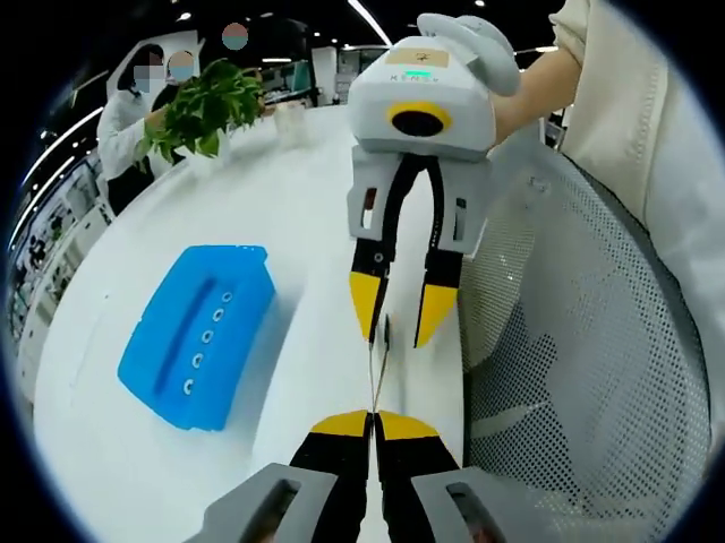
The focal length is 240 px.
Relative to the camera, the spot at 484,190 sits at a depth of 4.8 inches.
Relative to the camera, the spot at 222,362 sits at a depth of 5.9 inches.
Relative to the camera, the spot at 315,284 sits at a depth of 9.4 inches.
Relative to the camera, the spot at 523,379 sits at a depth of 7.0 inches.
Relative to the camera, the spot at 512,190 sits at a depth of 8.8 inches.
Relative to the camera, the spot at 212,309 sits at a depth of 8.5 inches.
